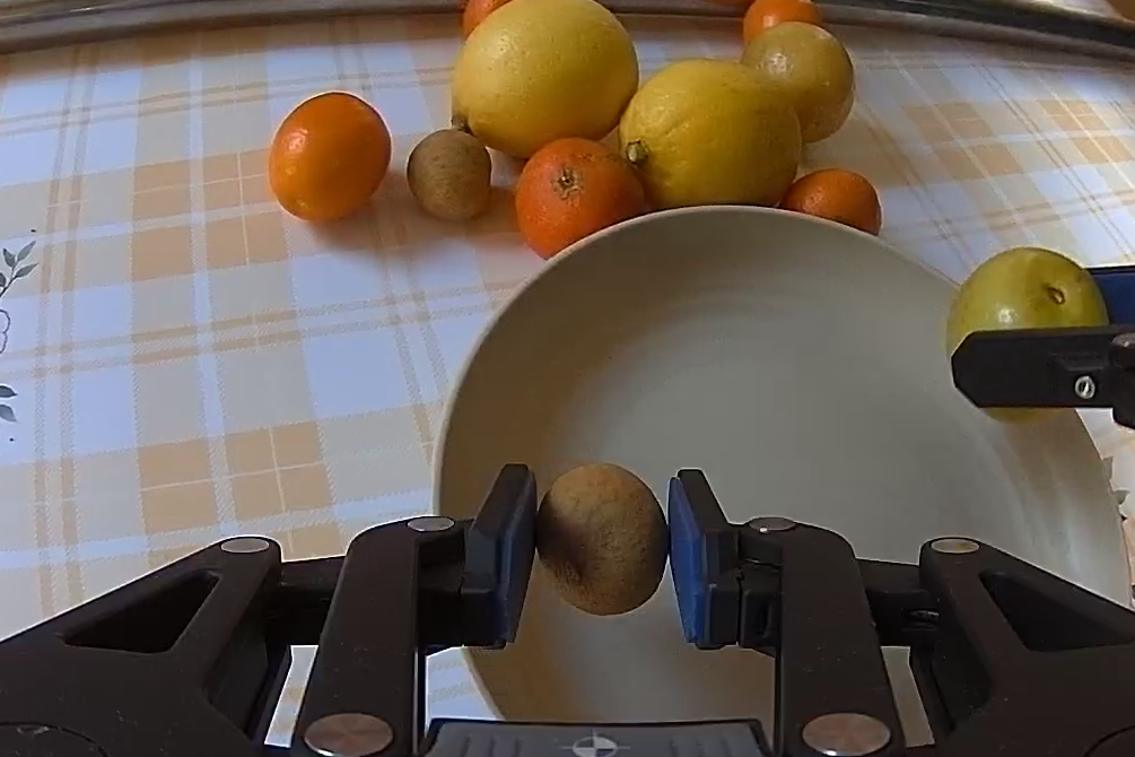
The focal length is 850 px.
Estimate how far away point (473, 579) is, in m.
0.10
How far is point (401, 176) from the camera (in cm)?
27.2
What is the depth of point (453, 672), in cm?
18.0
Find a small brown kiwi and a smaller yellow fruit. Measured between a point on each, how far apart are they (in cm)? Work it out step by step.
Small brown kiwi: at (602, 534), depth ≈ 14.0 cm
Smaller yellow fruit: at (803, 60), depth ≈ 29.8 cm
Difference across the image ≈ 14.6 cm
Depth difference = 29.8 − 14.0 = 15.8 cm
Total distance = √(difference across the image² + depth difference²) = √(14.6² + 15.8²) = 21.5 cm
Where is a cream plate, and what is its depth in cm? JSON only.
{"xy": [771, 350], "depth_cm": 25.2}
